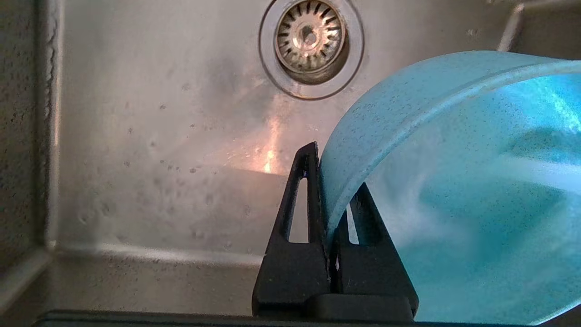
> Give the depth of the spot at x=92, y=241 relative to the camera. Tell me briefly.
Depth: 12.7 in.
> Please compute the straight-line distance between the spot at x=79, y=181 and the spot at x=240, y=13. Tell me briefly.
Approximately 9.3 in.
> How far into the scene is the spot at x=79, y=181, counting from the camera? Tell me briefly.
Approximately 11.9 in.
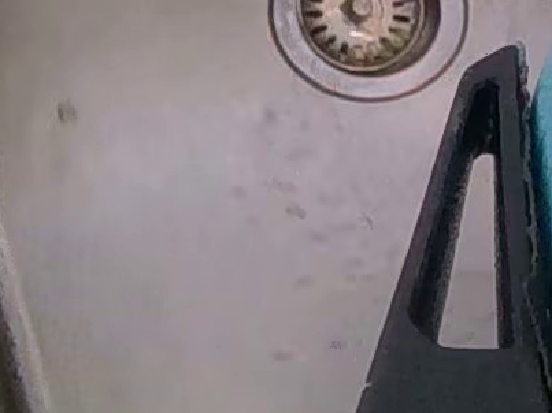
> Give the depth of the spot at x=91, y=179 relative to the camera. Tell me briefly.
Depth: 20.4 in.
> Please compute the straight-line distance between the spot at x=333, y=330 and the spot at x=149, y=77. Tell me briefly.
Approximately 7.0 in.
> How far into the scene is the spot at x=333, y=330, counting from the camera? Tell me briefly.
Approximately 19.0 in.
